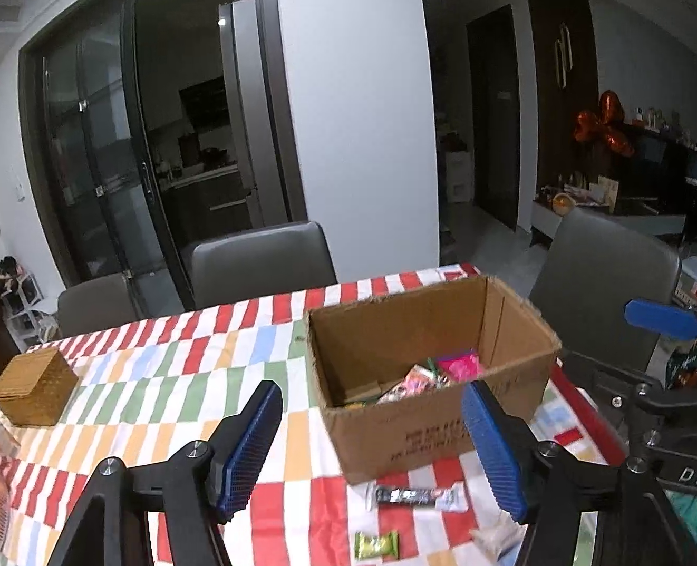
greater camera distance (the dark snack bar @ 413,496, the small green candy @ 376,545): the dark snack bar
greater camera distance (the desk @ 176,397, the spot at pixel 226,426): the desk @ 176,397
greater camera distance (the cardboard box @ 429,366, the spot at pixel 390,88): the spot at pixel 390,88
greater camera distance (the spot at pixel 385,527, the spot at pixel 354,231): the spot at pixel 354,231
greater camera distance (the spot at pixel 277,77, the spot at pixel 439,90): the spot at pixel 439,90
depth of the spot at pixel 126,151: 123.5 cm
Euclidean the dark snack bar @ 413,496–the small green candy @ 376,545: 6.7 cm
